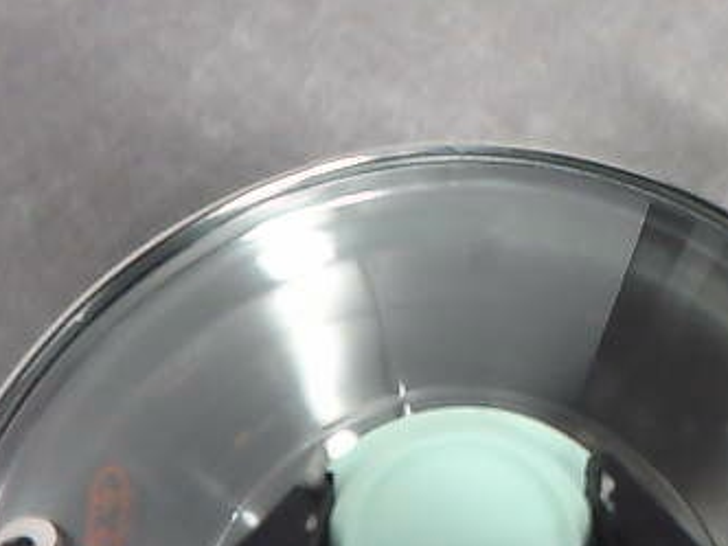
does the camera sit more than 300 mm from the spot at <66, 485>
No
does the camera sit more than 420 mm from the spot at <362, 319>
No
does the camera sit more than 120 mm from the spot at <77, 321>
Yes
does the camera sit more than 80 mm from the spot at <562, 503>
Yes
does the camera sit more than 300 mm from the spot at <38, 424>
No
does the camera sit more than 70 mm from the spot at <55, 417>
Yes
